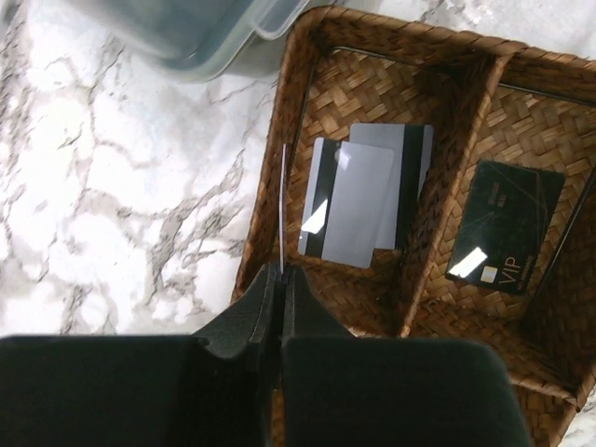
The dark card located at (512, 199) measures 54 mm across.
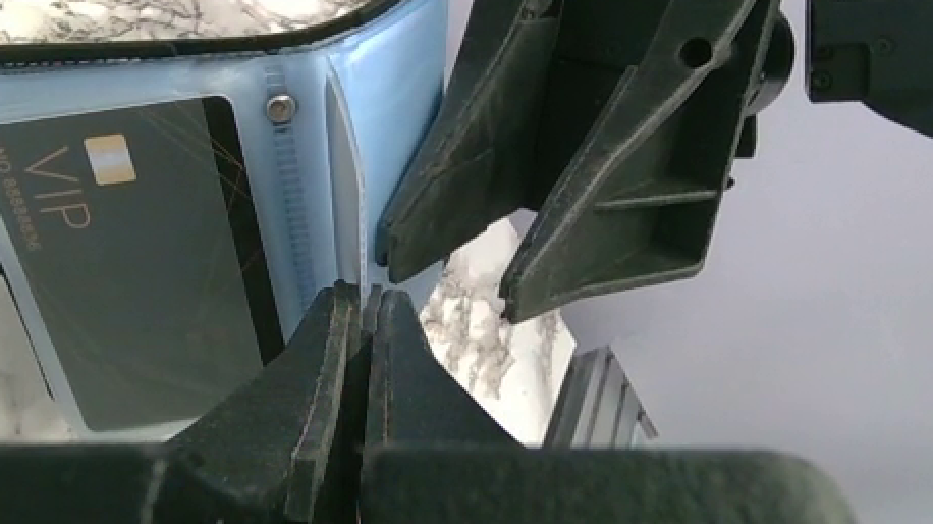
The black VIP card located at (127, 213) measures 55 mm across.
